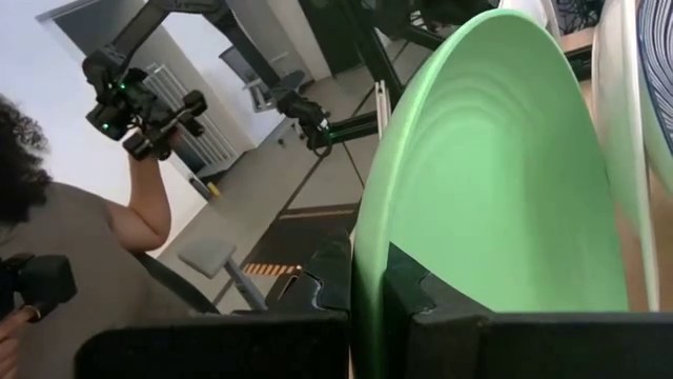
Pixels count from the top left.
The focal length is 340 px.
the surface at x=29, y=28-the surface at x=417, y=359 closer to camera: the surface at x=417, y=359
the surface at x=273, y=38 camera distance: 13.7 feet
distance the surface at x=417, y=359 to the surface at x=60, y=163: 10.9 feet
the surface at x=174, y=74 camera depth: 11.4 feet
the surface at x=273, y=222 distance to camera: 8.0 feet
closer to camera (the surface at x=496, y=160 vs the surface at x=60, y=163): the surface at x=496, y=160
